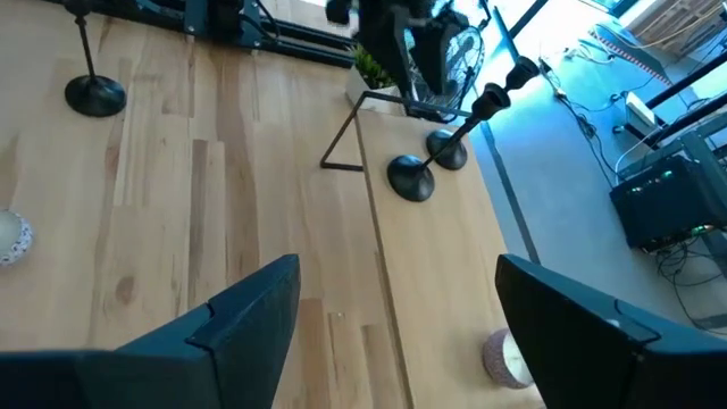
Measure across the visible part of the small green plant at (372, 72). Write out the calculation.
True span ≈ 8.2 cm
Opposite edges: (354, 53), (385, 86)
Span in pixels = √((385 − 354)² + (86 − 53)²) = 45 px
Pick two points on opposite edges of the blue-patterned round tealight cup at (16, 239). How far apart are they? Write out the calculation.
True span ≈ 5.0 cm
Opposite edges: (16, 214), (16, 261)
Span in pixels = 261 − 214 = 47 px
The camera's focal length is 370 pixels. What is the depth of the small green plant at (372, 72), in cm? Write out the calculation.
Distance from the camera = focal length × true span / span in pixels = 370 × 8.2 / 45 = 67.4 cm
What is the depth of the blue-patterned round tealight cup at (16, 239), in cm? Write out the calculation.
Distance from the camera = focal length × true span / span in pixels = 370 × 5.0 / 47 = 39.4 cm
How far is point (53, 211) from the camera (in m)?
0.426
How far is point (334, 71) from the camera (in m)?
0.755
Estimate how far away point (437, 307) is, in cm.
41.9
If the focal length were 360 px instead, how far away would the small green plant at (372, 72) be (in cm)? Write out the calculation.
Distance from the camera = focal length × true span / span in pixels = 360 × 8.2 / 45 = 65.6 cm
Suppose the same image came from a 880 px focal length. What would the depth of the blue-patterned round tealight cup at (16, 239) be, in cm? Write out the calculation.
Distance from the camera = focal length × true span / span in pixels = 880 × 5.0 / 47 = 93.6 cm
